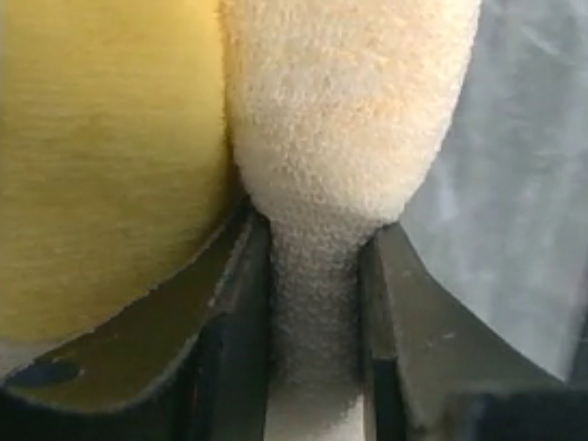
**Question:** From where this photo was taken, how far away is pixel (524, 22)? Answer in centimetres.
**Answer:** Pixel (524, 22) sits about 21 centimetres away.

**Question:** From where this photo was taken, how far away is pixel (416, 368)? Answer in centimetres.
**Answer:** Pixel (416, 368) sits about 8 centimetres away.

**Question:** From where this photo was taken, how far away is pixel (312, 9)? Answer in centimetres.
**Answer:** Pixel (312, 9) sits about 11 centimetres away.

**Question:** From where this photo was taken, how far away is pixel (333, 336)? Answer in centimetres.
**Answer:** Pixel (333, 336) sits about 14 centimetres away.

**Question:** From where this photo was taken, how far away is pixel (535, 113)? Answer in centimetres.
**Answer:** Pixel (535, 113) sits about 23 centimetres away.

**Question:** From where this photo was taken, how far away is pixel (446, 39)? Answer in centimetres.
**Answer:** Pixel (446, 39) sits about 12 centimetres away.

